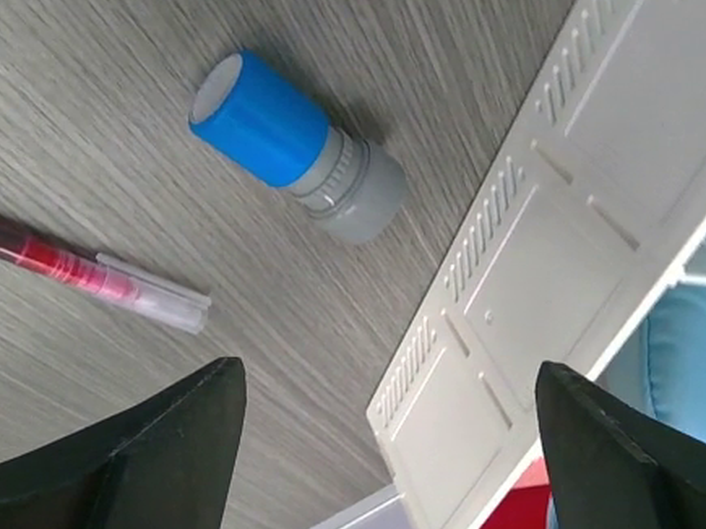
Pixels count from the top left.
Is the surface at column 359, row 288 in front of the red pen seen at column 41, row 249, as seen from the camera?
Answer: No.
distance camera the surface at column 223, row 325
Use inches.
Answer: ~10.0 inches.
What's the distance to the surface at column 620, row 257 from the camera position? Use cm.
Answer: ~18.3 centimetres.
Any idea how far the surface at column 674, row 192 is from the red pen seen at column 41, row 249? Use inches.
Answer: ~7.4 inches.
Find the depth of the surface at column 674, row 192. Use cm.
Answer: ~16.9 centimetres.
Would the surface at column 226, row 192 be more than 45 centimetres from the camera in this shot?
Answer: No.
